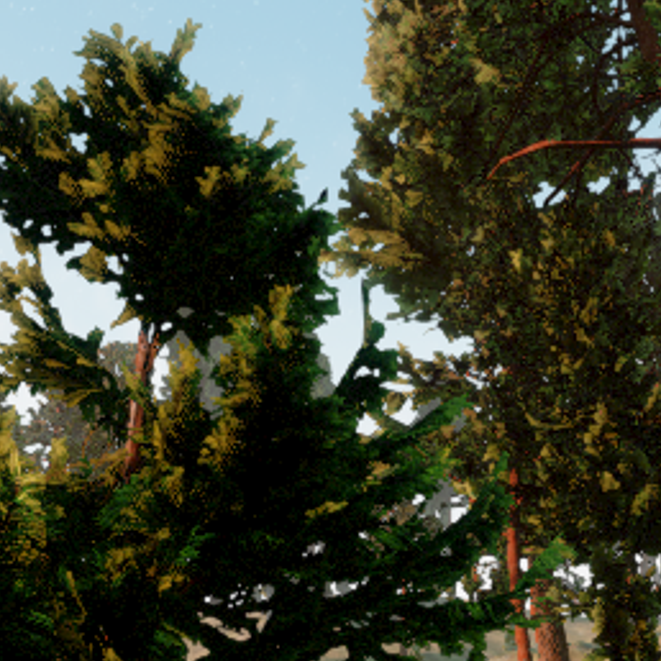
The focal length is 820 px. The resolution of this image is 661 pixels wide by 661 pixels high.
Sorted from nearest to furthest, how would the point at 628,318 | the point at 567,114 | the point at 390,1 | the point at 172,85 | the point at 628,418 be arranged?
the point at 172,85, the point at 628,418, the point at 628,318, the point at 567,114, the point at 390,1

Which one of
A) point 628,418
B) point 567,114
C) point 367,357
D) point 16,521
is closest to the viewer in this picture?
point 16,521

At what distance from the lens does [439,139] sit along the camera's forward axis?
44.0 m

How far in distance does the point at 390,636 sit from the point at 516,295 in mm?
34177

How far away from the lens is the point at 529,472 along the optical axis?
1244 inches

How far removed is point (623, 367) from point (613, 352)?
71cm

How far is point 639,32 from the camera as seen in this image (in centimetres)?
3950

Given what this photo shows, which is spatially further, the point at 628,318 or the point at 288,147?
the point at 628,318

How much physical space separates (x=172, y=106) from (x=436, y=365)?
45.0m

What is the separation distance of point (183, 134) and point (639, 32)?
3884 cm

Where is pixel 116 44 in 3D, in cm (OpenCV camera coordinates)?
(-144, -190, 663)

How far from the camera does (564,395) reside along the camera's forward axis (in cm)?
3541

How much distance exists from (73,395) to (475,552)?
10.4 ft

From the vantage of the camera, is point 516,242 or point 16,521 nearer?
point 16,521

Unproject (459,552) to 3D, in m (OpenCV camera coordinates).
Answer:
(0.86, 1.47, 5.23)

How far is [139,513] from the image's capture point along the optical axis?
13.2ft

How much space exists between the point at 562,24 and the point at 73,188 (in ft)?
128

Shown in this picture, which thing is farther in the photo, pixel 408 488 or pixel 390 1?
pixel 390 1

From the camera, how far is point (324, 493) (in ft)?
16.5

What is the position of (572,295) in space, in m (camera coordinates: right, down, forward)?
(9.51, -1.23, 32.12)

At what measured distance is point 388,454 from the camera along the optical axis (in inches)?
222

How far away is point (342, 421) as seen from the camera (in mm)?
4375

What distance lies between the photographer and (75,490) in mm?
6417
